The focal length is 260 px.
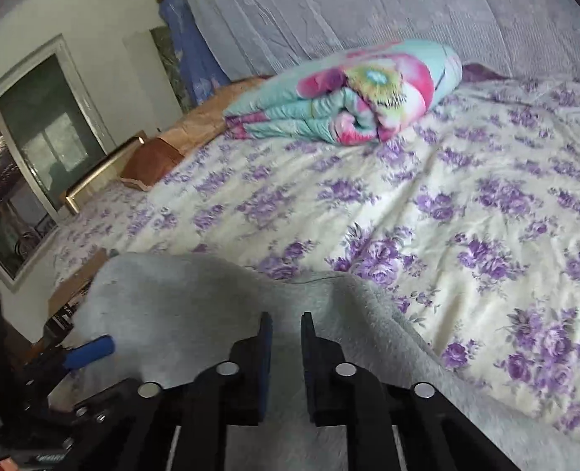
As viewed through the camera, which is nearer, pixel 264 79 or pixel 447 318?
pixel 447 318

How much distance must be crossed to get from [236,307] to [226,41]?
1.048m

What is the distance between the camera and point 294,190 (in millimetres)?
290

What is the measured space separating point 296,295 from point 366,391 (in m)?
0.091

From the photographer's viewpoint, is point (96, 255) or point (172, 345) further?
point (96, 255)

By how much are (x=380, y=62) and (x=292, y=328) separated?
38.6 cm

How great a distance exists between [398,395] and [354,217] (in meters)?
0.175

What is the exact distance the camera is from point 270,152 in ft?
1.357

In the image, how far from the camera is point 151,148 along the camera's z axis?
1.928ft

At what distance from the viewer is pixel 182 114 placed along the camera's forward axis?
1.463 meters

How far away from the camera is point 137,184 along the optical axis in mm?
595

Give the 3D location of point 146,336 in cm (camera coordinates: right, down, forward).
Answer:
(-10.1, 6.9, 15.0)

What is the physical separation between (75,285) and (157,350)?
32.8 cm

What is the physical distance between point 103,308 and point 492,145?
0.489 metres

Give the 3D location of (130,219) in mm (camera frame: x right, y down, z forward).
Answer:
(-312, -37, 436)

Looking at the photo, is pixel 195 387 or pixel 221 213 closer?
pixel 195 387

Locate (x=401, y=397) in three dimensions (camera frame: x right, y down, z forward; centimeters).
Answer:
(3.5, 4.9, 6.2)

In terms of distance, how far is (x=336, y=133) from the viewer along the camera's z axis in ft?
1.115

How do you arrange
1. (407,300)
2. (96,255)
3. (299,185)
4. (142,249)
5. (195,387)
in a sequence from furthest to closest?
(96,255) > (142,249) > (299,185) > (407,300) > (195,387)

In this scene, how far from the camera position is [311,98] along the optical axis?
1.204 ft

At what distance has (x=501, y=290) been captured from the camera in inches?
5.21

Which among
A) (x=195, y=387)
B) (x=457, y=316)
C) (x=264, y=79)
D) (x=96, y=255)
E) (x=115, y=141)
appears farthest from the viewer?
(x=115, y=141)

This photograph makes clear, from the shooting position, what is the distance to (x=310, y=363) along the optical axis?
0.262ft
